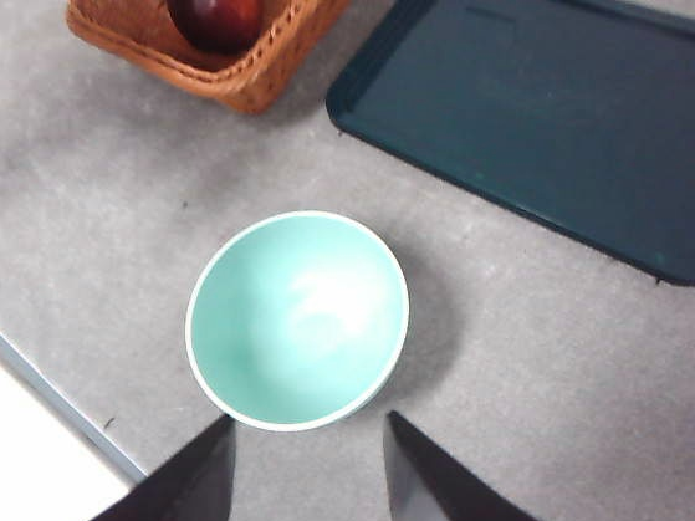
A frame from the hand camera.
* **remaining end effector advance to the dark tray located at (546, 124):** 260 millimeters
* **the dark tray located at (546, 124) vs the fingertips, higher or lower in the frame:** Higher
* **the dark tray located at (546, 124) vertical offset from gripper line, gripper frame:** Up: 45 millimeters
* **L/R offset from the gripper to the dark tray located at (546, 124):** Right: 148 millimeters
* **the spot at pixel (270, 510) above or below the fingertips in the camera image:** Below
